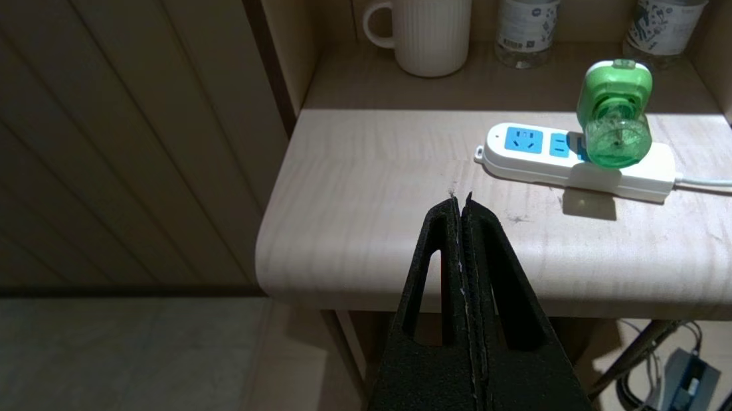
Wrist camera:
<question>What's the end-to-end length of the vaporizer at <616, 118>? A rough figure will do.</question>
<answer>Roughly 8 cm.</answer>
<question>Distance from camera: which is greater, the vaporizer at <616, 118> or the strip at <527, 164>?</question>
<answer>The strip.</answer>
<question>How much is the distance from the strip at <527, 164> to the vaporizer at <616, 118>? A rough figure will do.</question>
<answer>Roughly 9 cm.</answer>
